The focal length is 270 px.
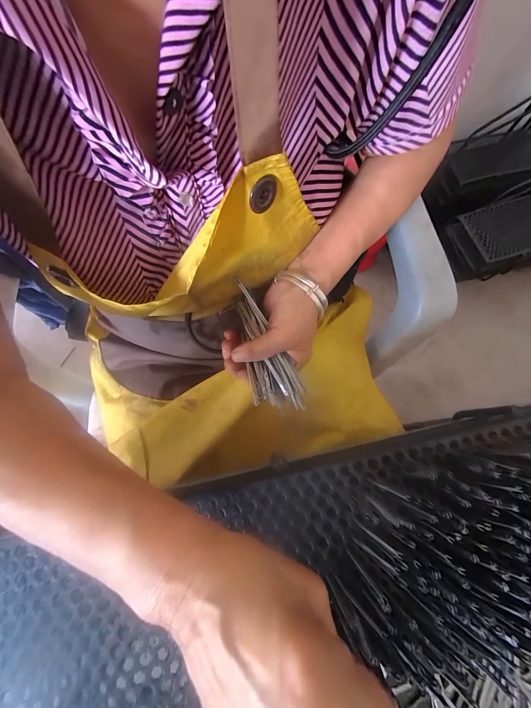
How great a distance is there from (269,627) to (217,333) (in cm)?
25.1

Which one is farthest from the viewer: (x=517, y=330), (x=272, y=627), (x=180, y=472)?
(x=517, y=330)

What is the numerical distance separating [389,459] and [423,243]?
0.25m

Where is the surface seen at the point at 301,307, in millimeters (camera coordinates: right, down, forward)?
(34, -44, 249)

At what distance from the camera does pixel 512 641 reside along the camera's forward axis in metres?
0.15

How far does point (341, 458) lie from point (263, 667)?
0.14 m

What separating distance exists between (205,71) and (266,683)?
26.9 centimetres

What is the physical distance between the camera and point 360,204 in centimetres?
25.9

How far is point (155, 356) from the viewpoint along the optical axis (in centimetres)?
34.5

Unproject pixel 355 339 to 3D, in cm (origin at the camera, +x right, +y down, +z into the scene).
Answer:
(12.6, -2.0, 37.4)

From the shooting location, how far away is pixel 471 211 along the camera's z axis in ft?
2.04

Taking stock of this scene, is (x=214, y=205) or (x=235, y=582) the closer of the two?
(x=235, y=582)

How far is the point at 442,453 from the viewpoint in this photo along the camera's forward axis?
217 mm

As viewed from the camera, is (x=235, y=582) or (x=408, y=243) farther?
(x=408, y=243)

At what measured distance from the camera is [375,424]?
1.134 ft

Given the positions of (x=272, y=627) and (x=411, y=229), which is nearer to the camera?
(x=272, y=627)

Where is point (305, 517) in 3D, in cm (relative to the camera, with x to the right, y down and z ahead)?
(3.0, 12.3, 20.2)

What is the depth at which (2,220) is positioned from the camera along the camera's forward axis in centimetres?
16.8

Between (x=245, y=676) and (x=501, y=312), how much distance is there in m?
1.21

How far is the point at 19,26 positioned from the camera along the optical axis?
9.6 centimetres

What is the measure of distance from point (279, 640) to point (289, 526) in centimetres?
10.3

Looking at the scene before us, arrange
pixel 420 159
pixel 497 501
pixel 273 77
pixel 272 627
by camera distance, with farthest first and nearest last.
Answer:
pixel 420 159 > pixel 497 501 > pixel 273 77 > pixel 272 627

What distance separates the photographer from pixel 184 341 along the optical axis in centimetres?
31.1
